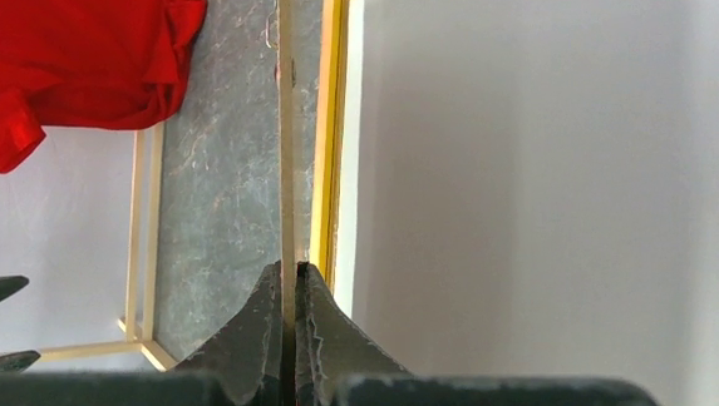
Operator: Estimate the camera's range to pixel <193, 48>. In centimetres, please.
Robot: 73.0 centimetres
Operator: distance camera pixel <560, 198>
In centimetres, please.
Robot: 29.7 centimetres
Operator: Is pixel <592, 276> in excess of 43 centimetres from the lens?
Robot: no
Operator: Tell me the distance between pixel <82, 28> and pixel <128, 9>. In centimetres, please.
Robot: 7.6 centimetres
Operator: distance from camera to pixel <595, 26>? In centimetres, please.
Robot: 28.6 centimetres
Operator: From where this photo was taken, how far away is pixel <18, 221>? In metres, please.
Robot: 0.808 metres
